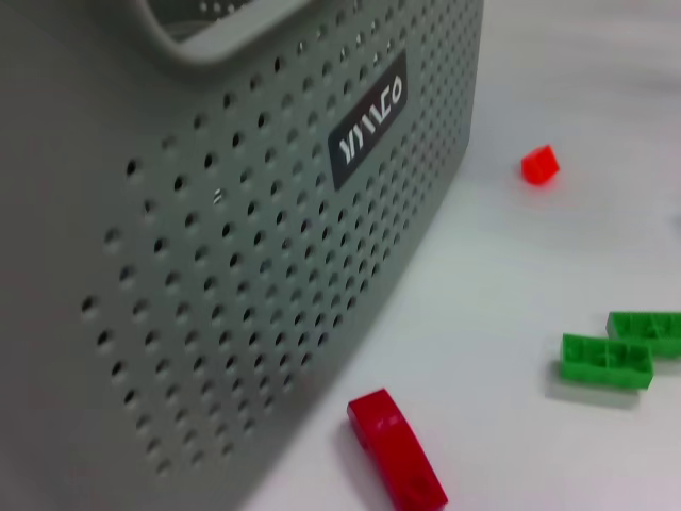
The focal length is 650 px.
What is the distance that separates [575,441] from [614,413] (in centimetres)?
2.1

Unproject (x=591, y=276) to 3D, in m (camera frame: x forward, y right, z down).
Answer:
(0.299, 0.118, 0.007)

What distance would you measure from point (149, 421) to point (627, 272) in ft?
0.755

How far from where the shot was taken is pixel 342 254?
0.222 meters

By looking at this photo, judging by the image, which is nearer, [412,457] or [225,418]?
[225,418]

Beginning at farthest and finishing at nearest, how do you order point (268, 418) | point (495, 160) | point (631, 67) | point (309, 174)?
point (631, 67)
point (495, 160)
point (268, 418)
point (309, 174)

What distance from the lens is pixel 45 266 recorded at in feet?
0.387

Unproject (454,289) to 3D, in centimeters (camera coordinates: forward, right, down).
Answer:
(29.9, 5.6, 1.3)

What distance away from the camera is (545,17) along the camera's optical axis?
1.742ft

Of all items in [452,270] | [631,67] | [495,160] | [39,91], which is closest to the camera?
[39,91]

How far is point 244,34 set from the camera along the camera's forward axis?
0.439 ft

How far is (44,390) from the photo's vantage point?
0.417 feet

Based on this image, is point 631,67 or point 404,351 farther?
point 631,67

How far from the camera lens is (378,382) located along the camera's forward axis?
0.856ft

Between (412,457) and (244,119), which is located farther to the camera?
(412,457)

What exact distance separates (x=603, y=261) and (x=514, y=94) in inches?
6.76

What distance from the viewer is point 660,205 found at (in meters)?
0.334

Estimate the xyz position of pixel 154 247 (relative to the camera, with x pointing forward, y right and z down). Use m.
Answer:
(0.141, -0.039, -0.003)

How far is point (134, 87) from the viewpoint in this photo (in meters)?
0.123

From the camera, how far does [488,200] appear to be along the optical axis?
348 millimetres

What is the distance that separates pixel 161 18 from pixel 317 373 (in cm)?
30.6

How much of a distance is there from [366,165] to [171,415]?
104 mm
